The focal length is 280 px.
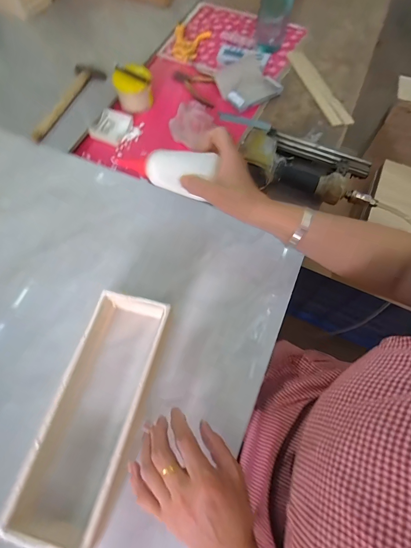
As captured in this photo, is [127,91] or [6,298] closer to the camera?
[6,298]

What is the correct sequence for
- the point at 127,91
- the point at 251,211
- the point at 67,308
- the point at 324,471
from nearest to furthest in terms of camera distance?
the point at 324,471 < the point at 251,211 < the point at 67,308 < the point at 127,91

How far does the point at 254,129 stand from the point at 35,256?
20.46 inches

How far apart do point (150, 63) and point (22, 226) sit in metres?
0.530

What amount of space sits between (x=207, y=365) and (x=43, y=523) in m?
0.250

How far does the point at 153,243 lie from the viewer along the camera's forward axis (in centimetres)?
48.4

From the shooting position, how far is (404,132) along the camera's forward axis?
770 millimetres

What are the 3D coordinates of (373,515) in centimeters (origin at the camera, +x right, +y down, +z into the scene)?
(10.4, 14.9, 17.5)

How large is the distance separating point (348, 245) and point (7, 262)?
540mm

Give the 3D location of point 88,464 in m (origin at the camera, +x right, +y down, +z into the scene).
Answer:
(-0.146, 0.238, 0.355)

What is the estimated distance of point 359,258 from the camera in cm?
36.9

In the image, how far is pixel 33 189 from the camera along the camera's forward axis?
543mm

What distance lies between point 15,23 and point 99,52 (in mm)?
260

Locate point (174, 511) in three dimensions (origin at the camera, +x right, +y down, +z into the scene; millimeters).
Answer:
(-30, 230, 275)

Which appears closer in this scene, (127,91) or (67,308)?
(67,308)

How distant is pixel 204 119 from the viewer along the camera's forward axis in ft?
1.962

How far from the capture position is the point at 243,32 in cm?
78.3

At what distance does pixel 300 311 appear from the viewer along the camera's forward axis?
1.105 metres

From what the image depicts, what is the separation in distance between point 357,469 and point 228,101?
2.308ft

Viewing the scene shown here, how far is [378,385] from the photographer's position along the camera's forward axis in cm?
22.1

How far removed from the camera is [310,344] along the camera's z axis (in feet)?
3.022

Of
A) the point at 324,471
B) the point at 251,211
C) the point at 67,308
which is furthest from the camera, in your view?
the point at 67,308

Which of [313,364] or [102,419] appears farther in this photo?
[313,364]
